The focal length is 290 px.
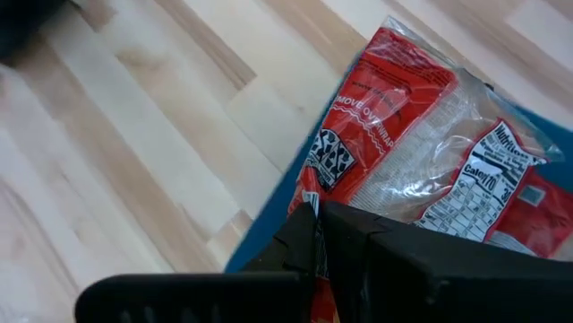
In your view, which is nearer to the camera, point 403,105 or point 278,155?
point 403,105

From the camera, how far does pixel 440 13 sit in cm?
22.9

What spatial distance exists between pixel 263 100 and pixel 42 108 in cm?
21.6

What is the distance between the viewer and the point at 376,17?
235mm

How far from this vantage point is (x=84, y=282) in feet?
0.772

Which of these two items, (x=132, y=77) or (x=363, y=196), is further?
(x=132, y=77)

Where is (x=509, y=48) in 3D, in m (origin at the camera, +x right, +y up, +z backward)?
(0.162, 0.085, -0.210)

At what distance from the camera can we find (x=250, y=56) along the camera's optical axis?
0.249 metres

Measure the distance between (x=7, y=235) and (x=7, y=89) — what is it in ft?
0.464

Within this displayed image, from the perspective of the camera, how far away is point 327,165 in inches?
4.41

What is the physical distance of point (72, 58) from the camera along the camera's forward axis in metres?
0.277

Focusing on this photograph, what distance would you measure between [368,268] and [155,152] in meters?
0.229

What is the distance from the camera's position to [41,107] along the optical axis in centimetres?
27.3

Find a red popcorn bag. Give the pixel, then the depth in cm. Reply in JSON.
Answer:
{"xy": [394, 152], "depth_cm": 11.4}

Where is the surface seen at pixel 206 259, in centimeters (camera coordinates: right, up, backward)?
(-6.3, -7.3, -22.1)

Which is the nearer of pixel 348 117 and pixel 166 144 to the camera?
pixel 348 117

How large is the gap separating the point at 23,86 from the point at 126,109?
0.384 feet

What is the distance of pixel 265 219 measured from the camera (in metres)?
0.167
